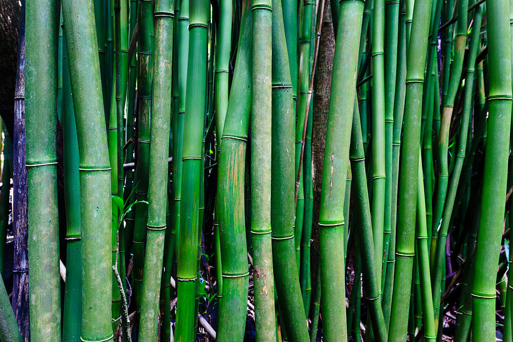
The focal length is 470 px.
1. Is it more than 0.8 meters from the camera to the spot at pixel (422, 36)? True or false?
True.
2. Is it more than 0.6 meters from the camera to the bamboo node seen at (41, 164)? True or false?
True.
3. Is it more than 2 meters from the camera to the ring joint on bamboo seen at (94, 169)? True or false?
False.
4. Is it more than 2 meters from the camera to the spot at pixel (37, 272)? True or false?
False.
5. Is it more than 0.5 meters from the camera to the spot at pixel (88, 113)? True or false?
True.
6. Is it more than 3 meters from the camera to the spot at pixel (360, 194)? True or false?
False.
